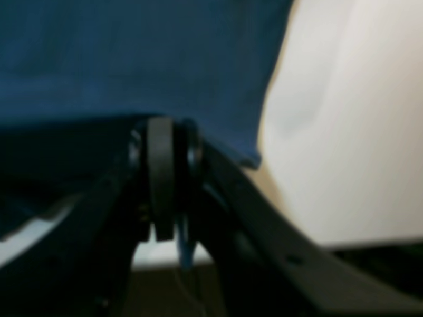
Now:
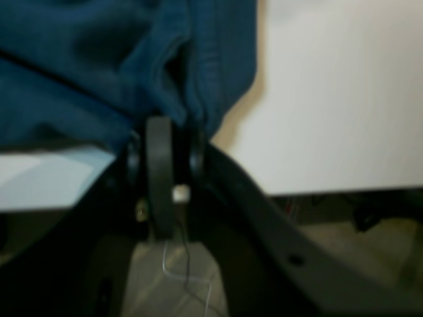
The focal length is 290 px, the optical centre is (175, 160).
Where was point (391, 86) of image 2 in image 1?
[366, 170]
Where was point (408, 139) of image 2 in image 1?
[390, 204]
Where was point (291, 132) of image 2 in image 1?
[305, 204]
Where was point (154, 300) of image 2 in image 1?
out of view
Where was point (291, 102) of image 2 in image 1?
[301, 185]
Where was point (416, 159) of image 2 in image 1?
[401, 218]
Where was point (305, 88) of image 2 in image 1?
[308, 175]
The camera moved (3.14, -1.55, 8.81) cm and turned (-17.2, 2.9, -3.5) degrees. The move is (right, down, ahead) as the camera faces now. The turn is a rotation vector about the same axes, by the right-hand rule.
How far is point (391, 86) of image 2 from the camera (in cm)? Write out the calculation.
In image 1: (366, 170)
Lens distortion: small
Without the rotation = (366, 170) rotated by (17.2, -2.9, 3.5) degrees = (352, 94)
Disparity in x = 352 − 391 = -39 px
Pixels from centre = 352 − 175 = 177 px
Depth = (focal length × move right − pixels from centre × move ahead) / disparity = (290 × 3.14 − 177 × 8.81) / (-39) = (910.6 − 1559.37) / (-39) = -648.77 / (-39) = 16.6 cm
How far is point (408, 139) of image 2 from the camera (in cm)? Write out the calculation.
In image 1: (390, 204)
Lens distortion: small
Without the rotation = (390, 204) rotated by (17.2, -2.9, 3.5) degrees = (366, 128)
Disparity in x = 366 − 408 = -42 px
Pixels from centre = 366 − 175 = 191 px
Depth = (focal length × move right − pixels from centre × move ahead) / disparity = (290 × 3.14 − 191 × 8.81) / (-42) = (910.6 − 1682.71) / (-42) = -772.11 / (-42) = 18.4 cm
